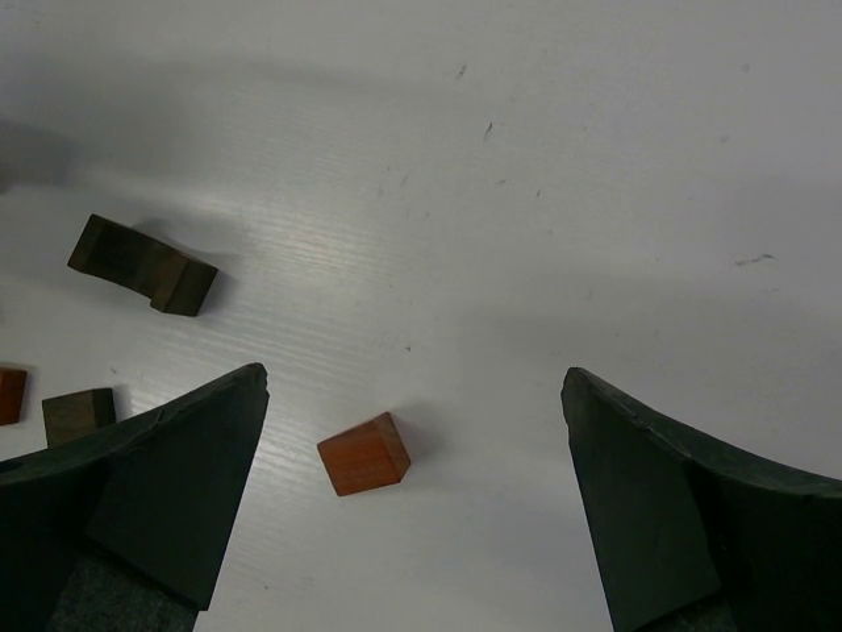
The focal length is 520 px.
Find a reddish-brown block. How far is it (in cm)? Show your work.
Position in the image: (363, 454)
Opposite edges: (352, 428), (378, 487)
Span in pixels = √((378 - 352)² + (487 - 428)²) = 64 px
Real span ≈ 3.0 cm
Distance from the camera = focal length × real span / span in pixels = 520 × 3.0 / 64 = 24.4 cm
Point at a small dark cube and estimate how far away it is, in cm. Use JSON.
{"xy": [79, 415], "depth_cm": 26.6}
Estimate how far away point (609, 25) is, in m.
0.272
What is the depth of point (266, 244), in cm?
27.8
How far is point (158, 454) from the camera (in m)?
0.092
